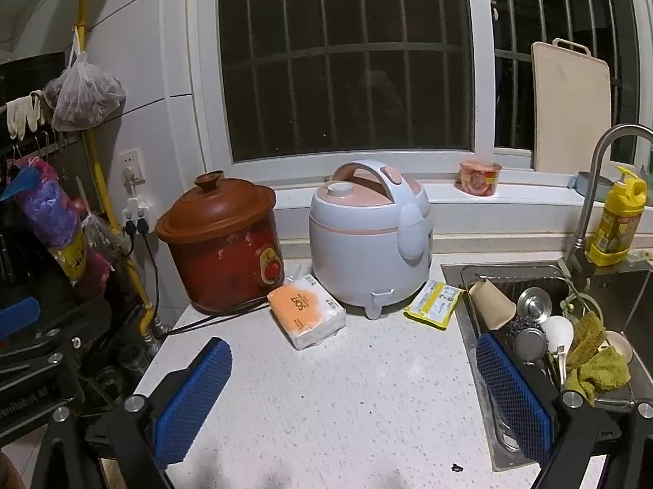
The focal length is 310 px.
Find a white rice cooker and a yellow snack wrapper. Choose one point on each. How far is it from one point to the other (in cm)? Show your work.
White rice cooker: at (371, 225), depth ≈ 41.3 cm
Yellow snack wrapper: at (432, 306), depth ≈ 49.1 cm
Difference across the image ≈ 16.4 cm
Depth difference = 49.1 - 41.3 = 7.8 cm
Total distance = √(difference across the image² + depth difference²) = √(16.4² + 7.8²) = 18.2 cm
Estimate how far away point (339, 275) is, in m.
0.461
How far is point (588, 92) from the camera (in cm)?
56.4
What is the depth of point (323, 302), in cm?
47.1
